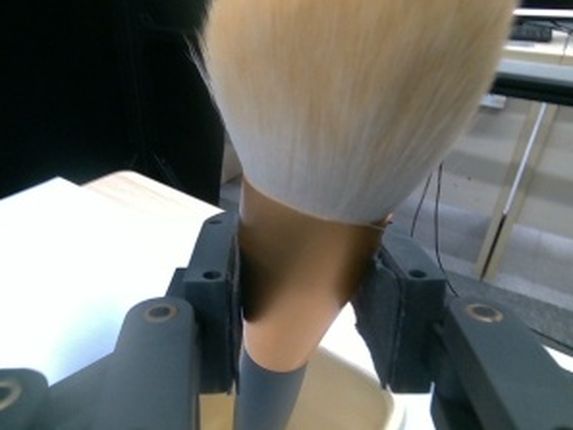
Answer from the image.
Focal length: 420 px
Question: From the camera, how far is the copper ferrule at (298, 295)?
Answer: 8.8 centimetres

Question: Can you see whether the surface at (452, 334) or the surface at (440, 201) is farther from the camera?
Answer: The surface at (440, 201)

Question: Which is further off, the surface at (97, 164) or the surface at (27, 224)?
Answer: The surface at (97, 164)

